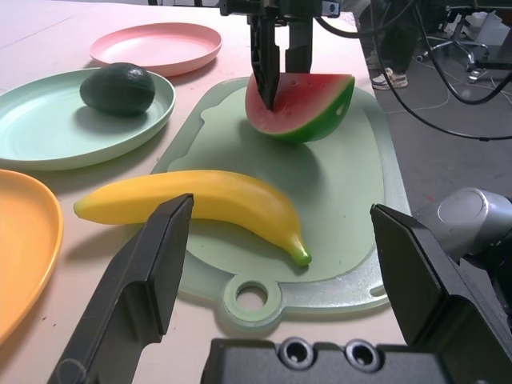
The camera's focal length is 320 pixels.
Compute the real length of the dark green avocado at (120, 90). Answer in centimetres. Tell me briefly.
The length of the dark green avocado at (120, 90) is about 7.4 centimetres.
